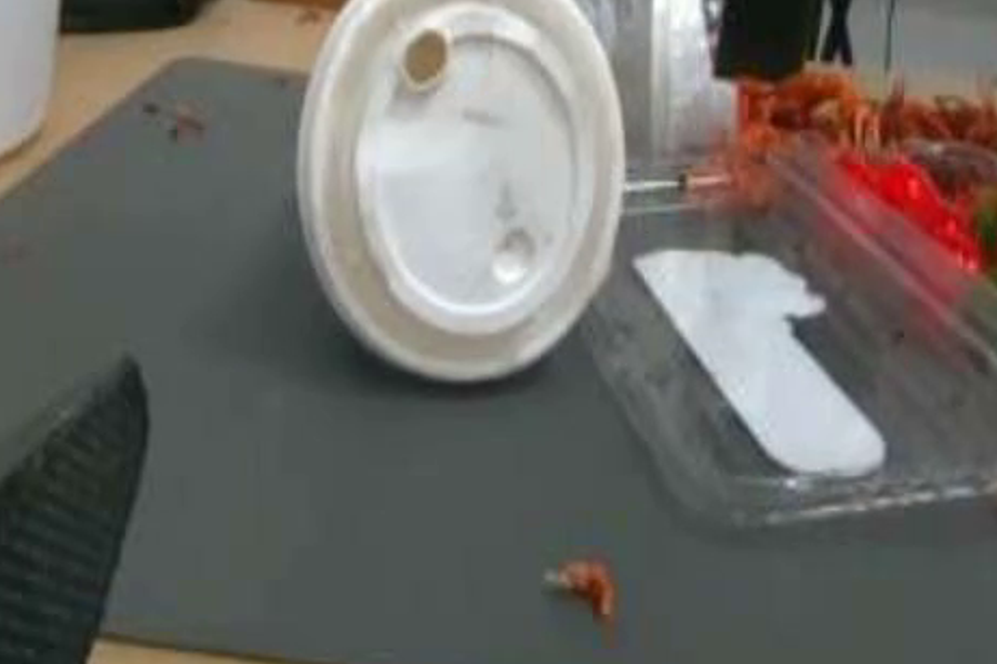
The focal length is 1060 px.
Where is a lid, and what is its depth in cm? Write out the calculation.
Position in the image: (463, 145)
Endpoints: (299, 162), (623, 162)
Span in pixels = 623 - 299 = 324 px
Real span ≈ 8.8 cm
Depth = focal length * real span / span in pixels = 1060 * 8.8 / 324 = 28.8 cm
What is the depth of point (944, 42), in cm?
266.5
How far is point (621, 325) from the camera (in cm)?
33.4
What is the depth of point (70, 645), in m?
0.098
